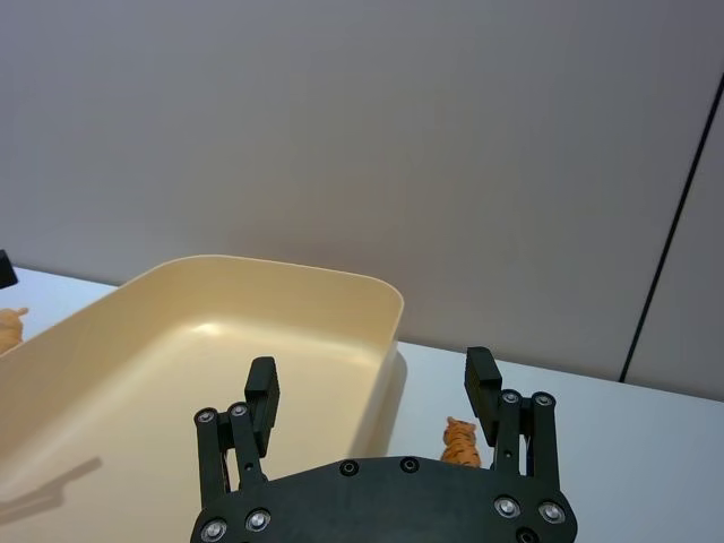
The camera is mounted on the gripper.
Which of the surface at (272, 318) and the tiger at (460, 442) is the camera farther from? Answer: The surface at (272, 318).
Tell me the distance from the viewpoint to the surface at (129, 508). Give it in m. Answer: 0.283 meters.
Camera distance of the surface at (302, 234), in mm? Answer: 447 millimeters.
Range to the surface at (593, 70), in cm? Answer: 30.8 centimeters.
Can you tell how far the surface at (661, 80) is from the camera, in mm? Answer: 301 millimeters.
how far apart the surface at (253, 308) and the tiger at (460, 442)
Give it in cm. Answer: 26.0 centimeters.
